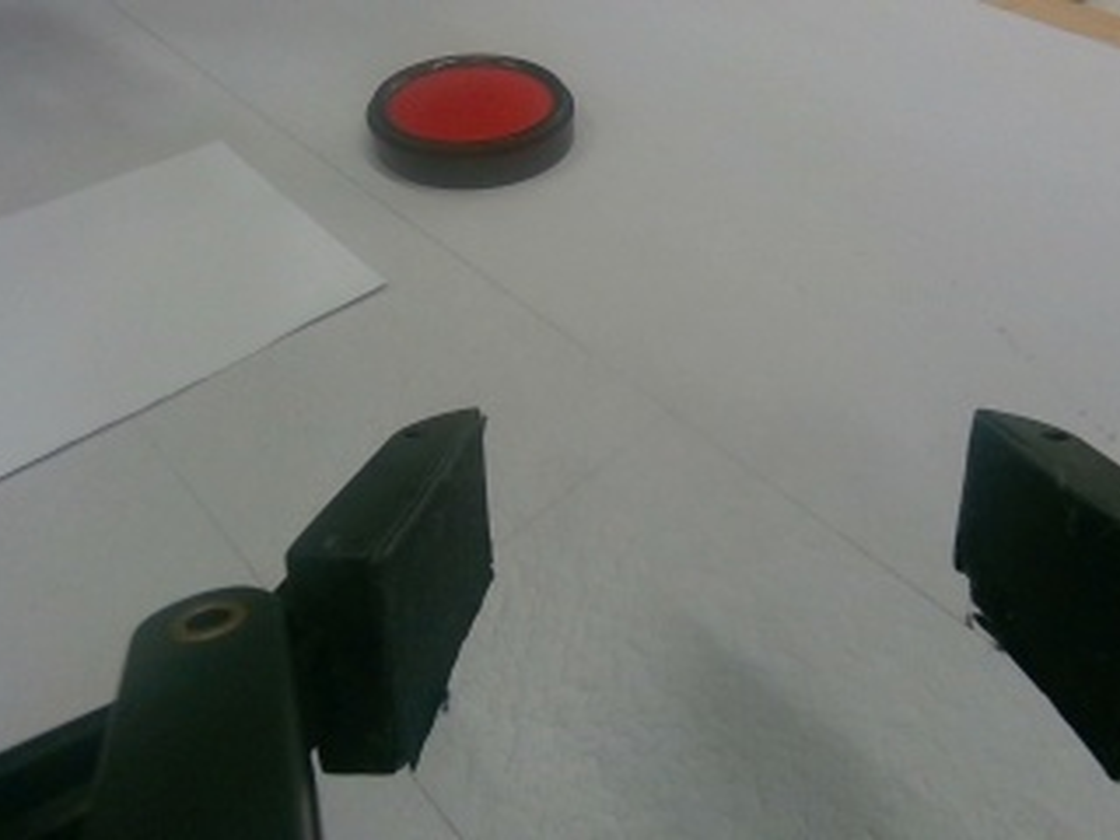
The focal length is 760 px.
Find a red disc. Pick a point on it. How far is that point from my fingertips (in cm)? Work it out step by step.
Where the fingertips would meet: at (717, 463), depth ≈ 11.2 cm
Red disc: at (470, 103), depth ≈ 25.5 cm
Forward = object depth − fingertip depth = 25.5 − 11.2 = 14.3 cm
Right of the fingertips ≈ -7.1 cm
Down from the fingertips ≈ -11.3 cm
Straight-line distance = √(forward² + right² + down²) = √(14.3² + (-7.1)² + (-11.3)²) = 19.6 cm
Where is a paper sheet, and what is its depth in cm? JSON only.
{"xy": [92, 302], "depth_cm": 20.3}
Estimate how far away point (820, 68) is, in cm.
30.8
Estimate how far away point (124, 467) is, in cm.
16.8
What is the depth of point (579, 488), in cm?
16.9
